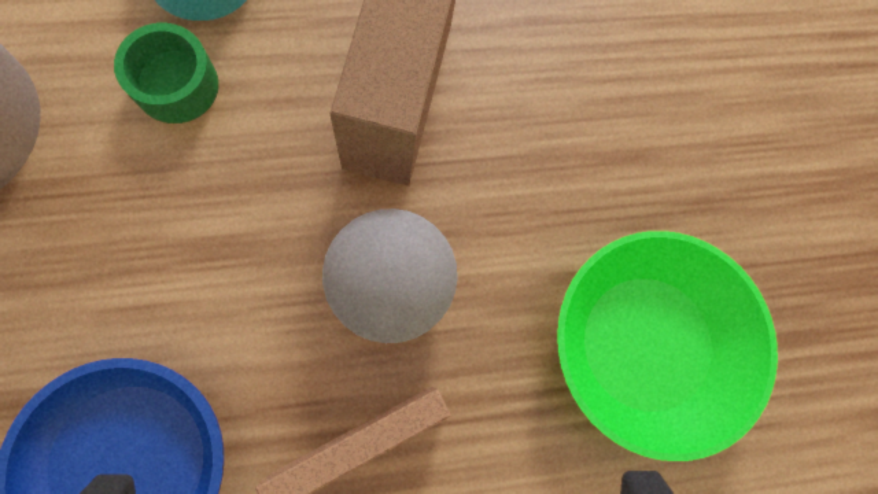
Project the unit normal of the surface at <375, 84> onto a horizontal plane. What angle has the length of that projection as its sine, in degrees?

0

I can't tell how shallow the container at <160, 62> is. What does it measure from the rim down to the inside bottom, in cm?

1.7

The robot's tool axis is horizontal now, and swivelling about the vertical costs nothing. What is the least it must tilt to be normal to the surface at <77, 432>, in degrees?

90

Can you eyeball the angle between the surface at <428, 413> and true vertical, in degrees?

90

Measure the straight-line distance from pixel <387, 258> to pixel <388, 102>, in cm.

5.8

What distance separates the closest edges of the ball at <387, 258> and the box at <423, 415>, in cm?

2.1

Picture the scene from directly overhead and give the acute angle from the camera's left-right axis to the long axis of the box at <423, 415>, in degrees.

28

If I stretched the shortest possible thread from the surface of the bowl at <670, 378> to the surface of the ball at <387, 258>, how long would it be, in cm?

4.5

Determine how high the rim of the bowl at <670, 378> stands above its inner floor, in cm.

2.0

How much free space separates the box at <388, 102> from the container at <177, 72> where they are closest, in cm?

6.6

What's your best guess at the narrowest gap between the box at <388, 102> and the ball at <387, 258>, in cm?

2.0

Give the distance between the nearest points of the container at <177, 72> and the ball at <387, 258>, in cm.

9.2

